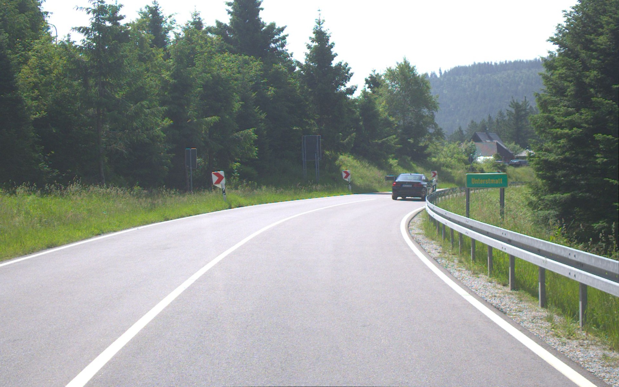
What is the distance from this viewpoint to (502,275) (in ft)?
53.6

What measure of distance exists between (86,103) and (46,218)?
2070 cm

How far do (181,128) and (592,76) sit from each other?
25.8m

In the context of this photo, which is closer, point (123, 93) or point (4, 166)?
point (4, 166)

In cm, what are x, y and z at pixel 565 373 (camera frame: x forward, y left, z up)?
(851, -199, -140)

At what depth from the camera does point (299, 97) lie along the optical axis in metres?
78.1

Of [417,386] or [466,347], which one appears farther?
[466,347]

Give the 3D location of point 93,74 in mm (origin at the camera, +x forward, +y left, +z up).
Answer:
(46247, 8947, 4774)

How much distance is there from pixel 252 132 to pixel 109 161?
17.6 metres

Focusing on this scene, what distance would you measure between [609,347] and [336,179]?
63.6 m

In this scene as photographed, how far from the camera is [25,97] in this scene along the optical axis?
3873 cm

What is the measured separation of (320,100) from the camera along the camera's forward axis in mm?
79984

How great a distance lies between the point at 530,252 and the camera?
13.6 meters

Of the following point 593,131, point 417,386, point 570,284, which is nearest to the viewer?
point 417,386

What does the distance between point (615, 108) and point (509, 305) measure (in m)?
24.7

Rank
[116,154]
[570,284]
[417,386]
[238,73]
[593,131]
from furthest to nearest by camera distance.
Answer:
[238,73] > [116,154] > [593,131] > [570,284] > [417,386]

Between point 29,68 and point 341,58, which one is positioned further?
point 341,58

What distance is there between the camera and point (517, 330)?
36.9ft

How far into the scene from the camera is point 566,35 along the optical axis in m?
49.0

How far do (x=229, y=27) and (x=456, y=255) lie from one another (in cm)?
6043

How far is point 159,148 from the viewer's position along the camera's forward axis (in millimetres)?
54755

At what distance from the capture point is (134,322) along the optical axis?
36.1ft

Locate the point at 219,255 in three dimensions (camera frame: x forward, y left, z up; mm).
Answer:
(19357, 1541, -1141)
